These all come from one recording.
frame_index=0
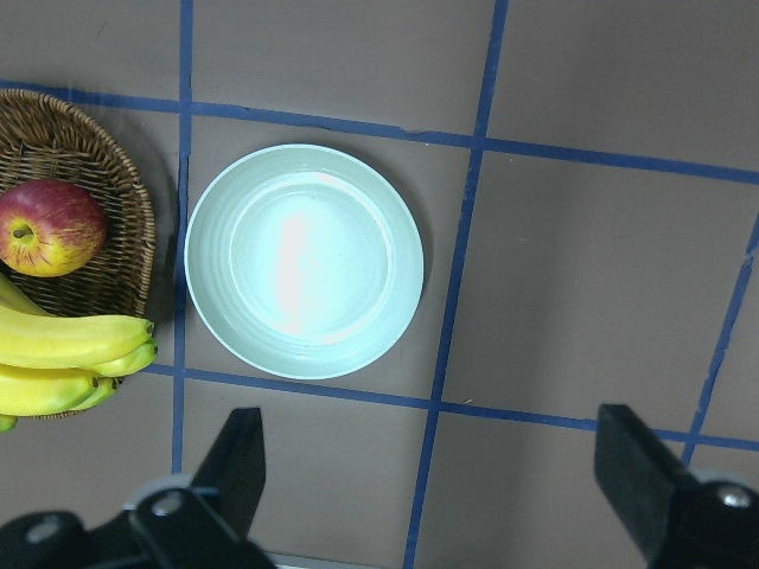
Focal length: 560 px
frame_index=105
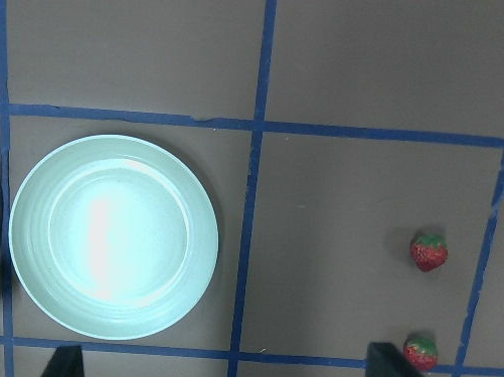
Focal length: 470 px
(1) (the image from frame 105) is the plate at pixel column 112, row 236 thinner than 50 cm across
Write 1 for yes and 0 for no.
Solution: 1
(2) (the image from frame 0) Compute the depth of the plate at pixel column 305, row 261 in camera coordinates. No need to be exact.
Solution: 47 cm
